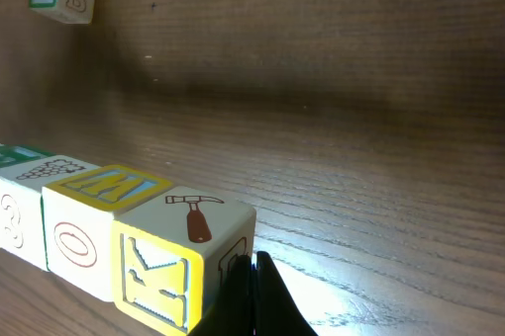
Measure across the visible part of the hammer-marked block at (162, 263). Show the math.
Physical size ~ 4.6 cm
Opposite edges: (125, 312), (216, 193)
Size in the image = sqrt((216 - 125)**2 + (312 - 193)**2) = 150 px
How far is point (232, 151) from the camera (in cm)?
20.0
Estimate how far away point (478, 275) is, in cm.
15.1
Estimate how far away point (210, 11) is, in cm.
20.3
